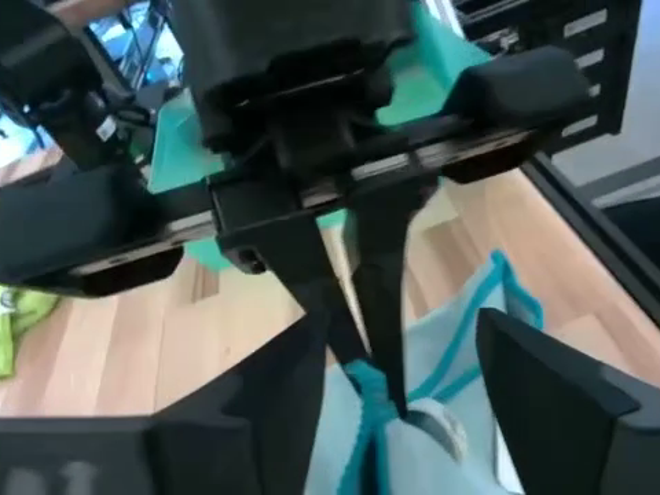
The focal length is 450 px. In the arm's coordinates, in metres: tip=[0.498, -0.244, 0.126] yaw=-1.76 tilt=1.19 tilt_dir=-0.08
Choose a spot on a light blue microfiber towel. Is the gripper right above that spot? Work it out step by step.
Light blue microfiber towel: at (446, 382)
Where the gripper would land: (452, 478)
Gap right in the image ≈ 0.003 m
Gap up in the image ≈ 0.049 m
Image right, in the arm's axes = (cos(yaw), sin(yaw)) = (cos(-1.76), sin(-1.76)) = (-0.188, -0.982)
Image up, in the arm's axes = (-sin(yaw), cos(yaw)) = (0.982, -0.188)
Move = gap right × image right + gap up × image up = 0.003 × (-0.188, -0.982) + 0.049 × (0.982, -0.188) = (0.048, -0.012) m
Goal = tip + move = (0.498, -0.244) + (0.048, -0.012) = (0.546, -0.256) m
Length of the move = √(0.048² + (-0.012)²) = 0.049 m
Lined up (within 0.02 m)? 0.049 ≥ 0.02, so no
